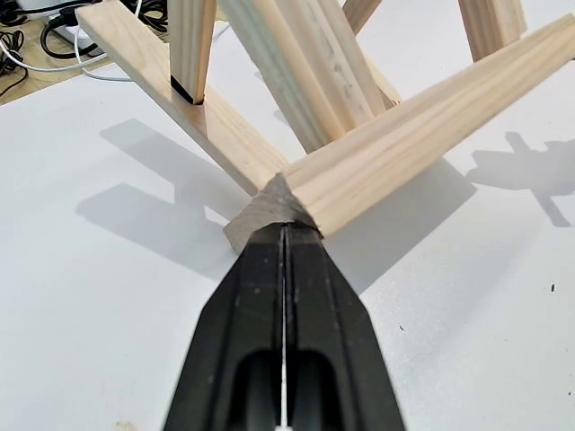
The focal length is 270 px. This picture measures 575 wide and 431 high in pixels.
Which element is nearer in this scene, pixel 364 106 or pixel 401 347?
pixel 364 106

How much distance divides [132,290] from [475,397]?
9.20 inches

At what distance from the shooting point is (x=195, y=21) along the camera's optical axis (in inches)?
5.00

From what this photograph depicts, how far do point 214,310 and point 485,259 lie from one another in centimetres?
23.3

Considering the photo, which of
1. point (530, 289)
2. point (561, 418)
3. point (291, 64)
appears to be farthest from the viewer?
point (530, 289)

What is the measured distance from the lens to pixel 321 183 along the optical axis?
0.088 metres

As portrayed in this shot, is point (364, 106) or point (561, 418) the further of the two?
point (561, 418)

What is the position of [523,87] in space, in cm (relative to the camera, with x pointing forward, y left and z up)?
(13.1, -11.5, 6.6)

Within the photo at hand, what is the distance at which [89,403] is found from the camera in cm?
15.8

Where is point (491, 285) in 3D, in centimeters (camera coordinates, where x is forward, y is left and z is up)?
(20.3, -15.3, -4.7)

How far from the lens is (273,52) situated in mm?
102

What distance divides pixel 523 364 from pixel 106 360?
0.868ft

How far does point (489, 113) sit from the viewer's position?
12.2cm

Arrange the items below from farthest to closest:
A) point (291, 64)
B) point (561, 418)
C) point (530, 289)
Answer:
point (530, 289) > point (561, 418) > point (291, 64)

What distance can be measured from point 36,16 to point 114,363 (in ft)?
1.780

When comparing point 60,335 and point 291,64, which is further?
point 60,335

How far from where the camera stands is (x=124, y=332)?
0.180m

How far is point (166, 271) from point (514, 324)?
0.822 feet

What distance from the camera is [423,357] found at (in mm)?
174

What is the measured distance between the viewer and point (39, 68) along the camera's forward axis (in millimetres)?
377

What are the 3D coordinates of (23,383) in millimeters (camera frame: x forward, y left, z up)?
(161, 159, -98)

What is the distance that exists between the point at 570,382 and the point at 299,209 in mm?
220

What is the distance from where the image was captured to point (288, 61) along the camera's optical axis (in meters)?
0.101
